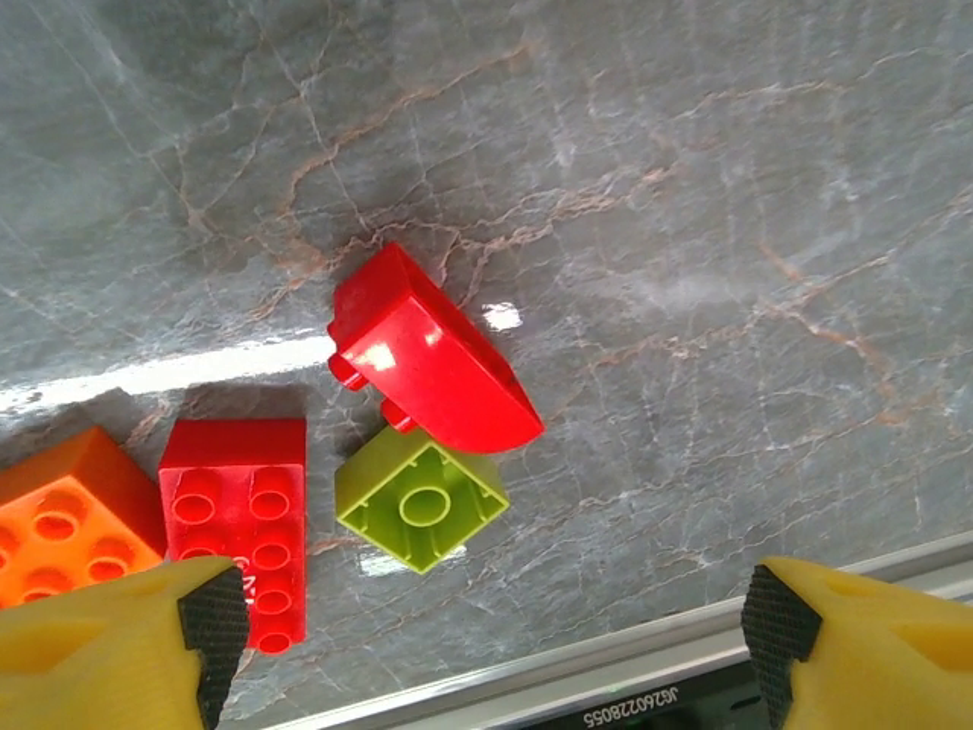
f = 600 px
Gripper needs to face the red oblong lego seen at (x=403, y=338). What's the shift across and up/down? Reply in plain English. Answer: I'd say 1.8cm to the left and 2.6cm up.
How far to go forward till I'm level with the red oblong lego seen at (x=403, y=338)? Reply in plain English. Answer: 3.7cm or so.
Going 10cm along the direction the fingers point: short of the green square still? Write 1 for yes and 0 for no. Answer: 0
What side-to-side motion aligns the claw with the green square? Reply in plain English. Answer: 2.1cm to the left, approximately.
